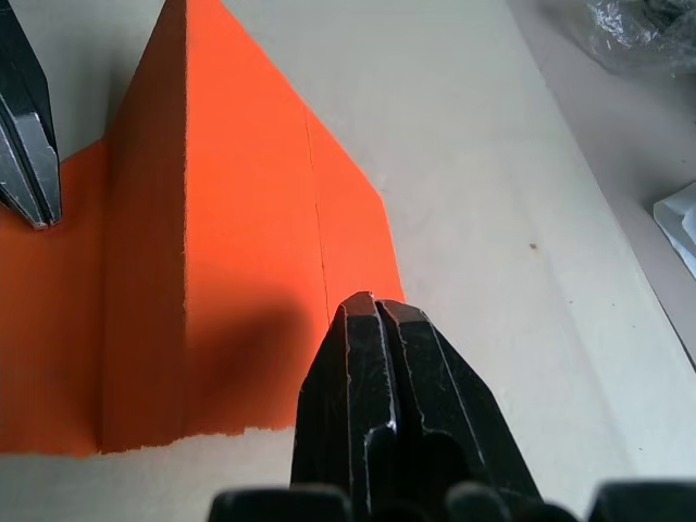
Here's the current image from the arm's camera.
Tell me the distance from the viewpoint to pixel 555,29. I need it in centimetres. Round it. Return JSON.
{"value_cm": 30}

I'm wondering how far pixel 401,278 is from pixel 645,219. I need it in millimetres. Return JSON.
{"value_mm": 162}

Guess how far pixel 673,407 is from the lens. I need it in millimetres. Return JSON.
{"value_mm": 185}

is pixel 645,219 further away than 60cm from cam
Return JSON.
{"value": false}

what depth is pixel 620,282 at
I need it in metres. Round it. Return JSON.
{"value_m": 0.21}

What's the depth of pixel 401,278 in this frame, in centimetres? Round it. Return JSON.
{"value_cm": 17}

